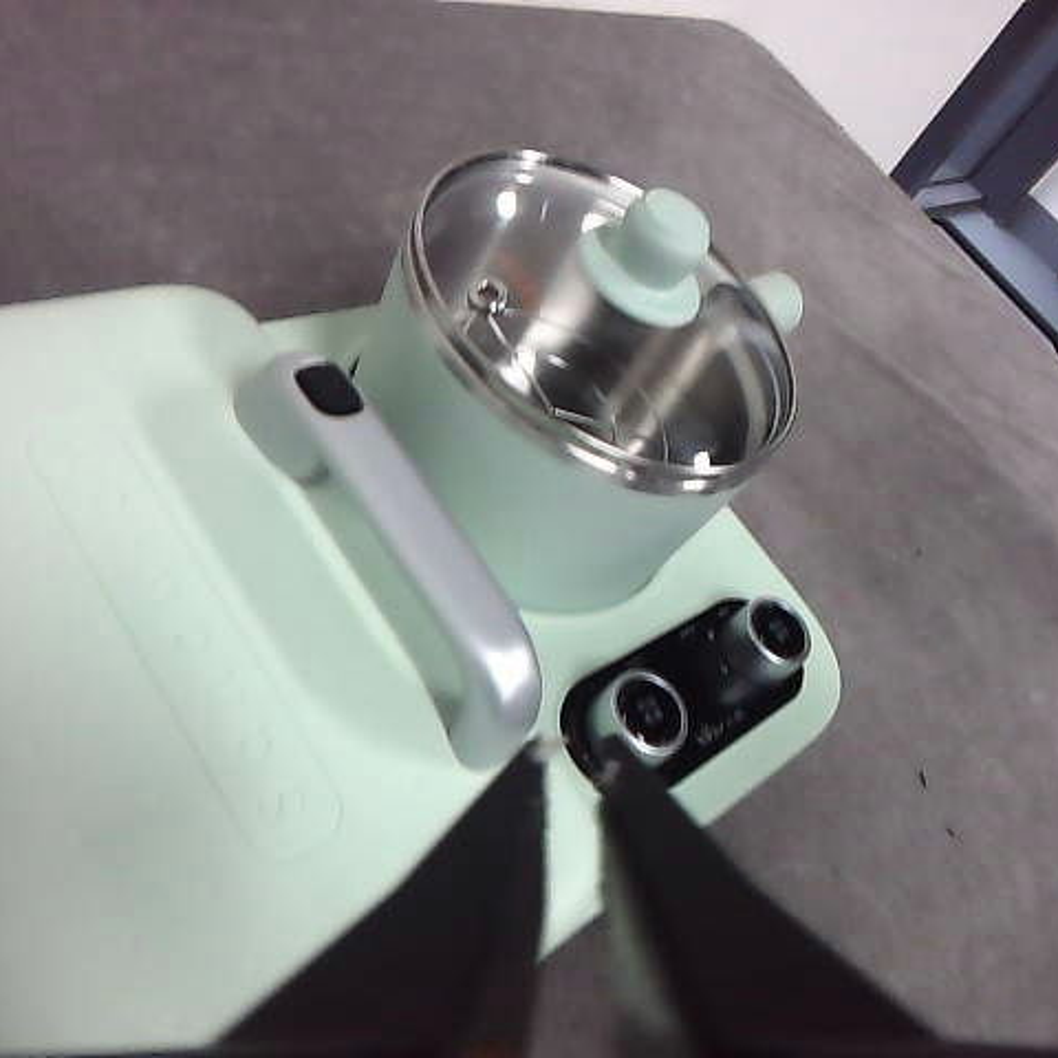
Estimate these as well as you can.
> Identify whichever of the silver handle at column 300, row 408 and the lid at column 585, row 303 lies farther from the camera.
Of the silver handle at column 300, row 408 and the lid at column 585, row 303, the one with the larger depth is the lid.
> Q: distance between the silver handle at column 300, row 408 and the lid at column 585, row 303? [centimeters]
In the real scene, the silver handle at column 300, row 408 and the lid at column 585, row 303 are separated by 10.7 cm, point to point.
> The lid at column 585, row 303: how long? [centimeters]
The longest visible dimension of the lid at column 585, row 303 is 15.4 cm.
